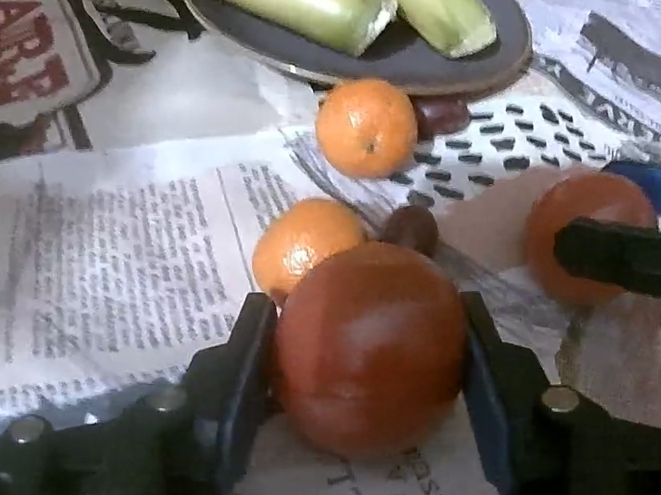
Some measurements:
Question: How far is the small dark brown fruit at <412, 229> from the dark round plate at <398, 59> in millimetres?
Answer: around 112 millimetres

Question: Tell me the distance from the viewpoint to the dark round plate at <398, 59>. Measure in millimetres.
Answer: around 239 millimetres

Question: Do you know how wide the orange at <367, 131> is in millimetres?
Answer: around 36 millimetres

